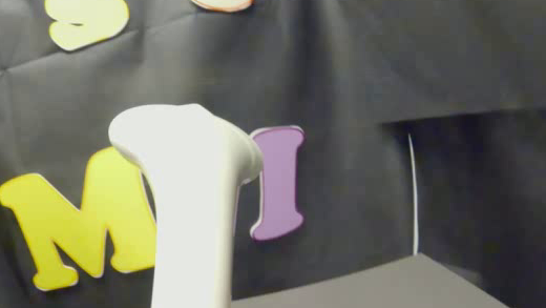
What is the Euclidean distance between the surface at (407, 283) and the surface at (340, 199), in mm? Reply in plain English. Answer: A string stretched from the surface at (407, 283) to the surface at (340, 199) would measure 330 mm.
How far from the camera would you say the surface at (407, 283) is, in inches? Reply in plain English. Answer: Along the camera's viewing axis, the surface at (407, 283) is 18.6 in out.
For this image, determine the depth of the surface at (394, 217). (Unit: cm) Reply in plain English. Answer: The camera is separated from the surface at (394, 217) by 77.4 cm.
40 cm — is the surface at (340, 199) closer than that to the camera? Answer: No.
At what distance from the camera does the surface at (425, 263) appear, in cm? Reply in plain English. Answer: The camera is separated from the surface at (425, 263) by 52.9 cm.
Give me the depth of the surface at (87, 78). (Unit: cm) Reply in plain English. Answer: The surface at (87, 78) lies at roughly 64.5 cm from the camera.
